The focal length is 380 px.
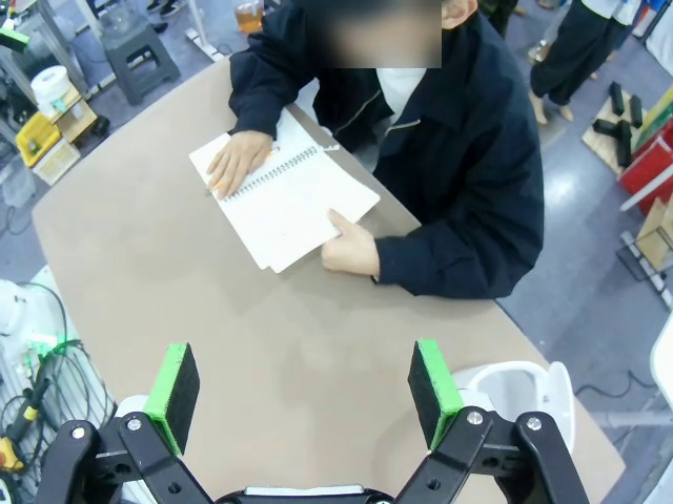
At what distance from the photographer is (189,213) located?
0.677 m

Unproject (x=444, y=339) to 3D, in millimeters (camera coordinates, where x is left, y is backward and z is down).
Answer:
(-163, -571, 125)

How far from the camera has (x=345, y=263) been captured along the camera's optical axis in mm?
571

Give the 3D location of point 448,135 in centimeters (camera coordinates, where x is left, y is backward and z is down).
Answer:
(-16.4, -53.8, -18.6)

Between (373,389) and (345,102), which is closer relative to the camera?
(373,389)

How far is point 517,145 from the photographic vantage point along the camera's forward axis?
47.0 cm

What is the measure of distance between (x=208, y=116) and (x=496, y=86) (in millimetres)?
593

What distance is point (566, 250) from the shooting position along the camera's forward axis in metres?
1.514

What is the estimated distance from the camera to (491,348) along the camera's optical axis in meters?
0.561

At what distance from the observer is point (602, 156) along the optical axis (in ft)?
5.470

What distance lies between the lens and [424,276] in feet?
1.802

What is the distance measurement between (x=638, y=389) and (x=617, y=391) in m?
0.140

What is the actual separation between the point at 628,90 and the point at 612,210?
1102mm

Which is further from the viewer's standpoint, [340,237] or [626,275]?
[626,275]

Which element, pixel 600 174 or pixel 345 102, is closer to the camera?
pixel 345 102

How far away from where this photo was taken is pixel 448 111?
1.654 feet

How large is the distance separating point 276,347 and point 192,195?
33.5cm

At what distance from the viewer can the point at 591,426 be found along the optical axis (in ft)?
1.640

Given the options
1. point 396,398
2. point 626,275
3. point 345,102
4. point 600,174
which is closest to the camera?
point 396,398

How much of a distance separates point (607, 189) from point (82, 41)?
360.3cm

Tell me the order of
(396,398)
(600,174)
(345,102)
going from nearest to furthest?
(396,398), (345,102), (600,174)

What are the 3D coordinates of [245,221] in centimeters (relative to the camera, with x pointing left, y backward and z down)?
(16.7, -66.4, -6.8)

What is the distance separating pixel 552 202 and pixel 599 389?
0.885 metres
